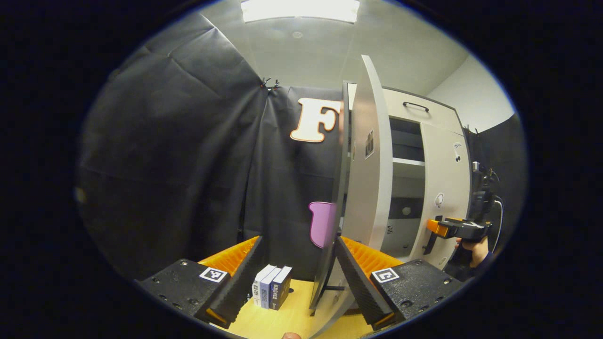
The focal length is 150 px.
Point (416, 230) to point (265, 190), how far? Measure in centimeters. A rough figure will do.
81 cm.
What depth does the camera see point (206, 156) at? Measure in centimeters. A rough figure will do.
43 cm.
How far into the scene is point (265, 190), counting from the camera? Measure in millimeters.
719 mm.
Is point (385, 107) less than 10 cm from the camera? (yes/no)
No.
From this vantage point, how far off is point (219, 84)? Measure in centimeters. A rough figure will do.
41 cm.
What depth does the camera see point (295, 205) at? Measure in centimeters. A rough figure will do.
73 cm.
